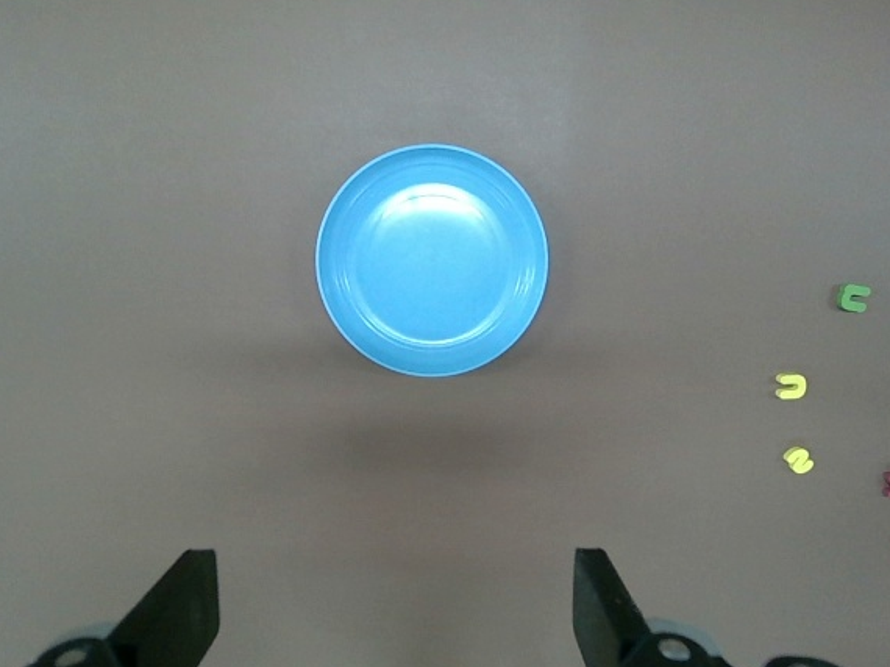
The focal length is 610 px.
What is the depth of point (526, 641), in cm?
60.2
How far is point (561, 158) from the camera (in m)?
0.52
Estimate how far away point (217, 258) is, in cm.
53.2
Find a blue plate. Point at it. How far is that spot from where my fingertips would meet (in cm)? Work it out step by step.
Where the fingertips would meet: pixel (397, 562), depth ≈ 16.4 cm
Blue plate: pixel (433, 252), depth ≈ 52.6 cm
Forward = object depth − fingertip depth = 52.6 − 16.4 = 36.2 cm
Right of the fingertips ≈ 0.8 cm
Down from the fingertips ≈ -13.3 cm
Straight-line distance = √(forward² + right² + down²) = √(36.2² + 0.8² + (-13.3)²) = 38.6 cm
